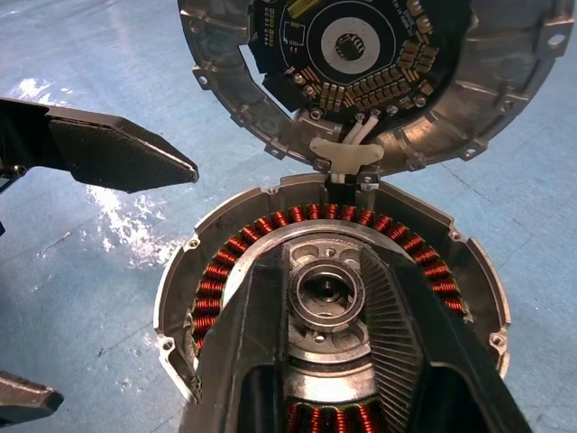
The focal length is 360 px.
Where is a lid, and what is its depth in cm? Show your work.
Pixel: (417, 81)
Opposite edges: (212, 90), (536, 90)
Size in pixels = 536 - 212 = 324 px
Real size: about 8.8 cm
Distance from the camera = focal length * real size / size in pixels = 360 * 8.8 / 324 = 9.8 cm
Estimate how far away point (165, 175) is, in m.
0.123
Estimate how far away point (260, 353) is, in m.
0.061
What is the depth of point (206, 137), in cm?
22.1
